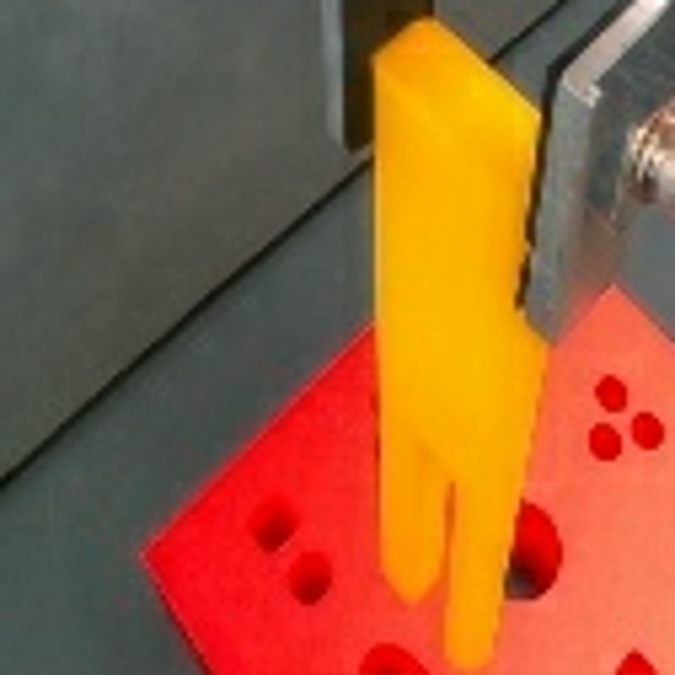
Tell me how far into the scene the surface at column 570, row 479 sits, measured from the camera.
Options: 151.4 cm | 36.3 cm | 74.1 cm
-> 36.3 cm
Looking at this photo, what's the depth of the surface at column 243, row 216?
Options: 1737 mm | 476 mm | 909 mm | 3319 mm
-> 476 mm
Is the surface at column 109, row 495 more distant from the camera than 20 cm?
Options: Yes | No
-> Yes
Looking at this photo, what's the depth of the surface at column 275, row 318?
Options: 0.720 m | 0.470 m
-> 0.470 m
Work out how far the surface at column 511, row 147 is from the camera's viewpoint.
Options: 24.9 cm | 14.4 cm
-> 14.4 cm
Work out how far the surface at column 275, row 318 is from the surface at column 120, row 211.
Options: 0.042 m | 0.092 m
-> 0.092 m
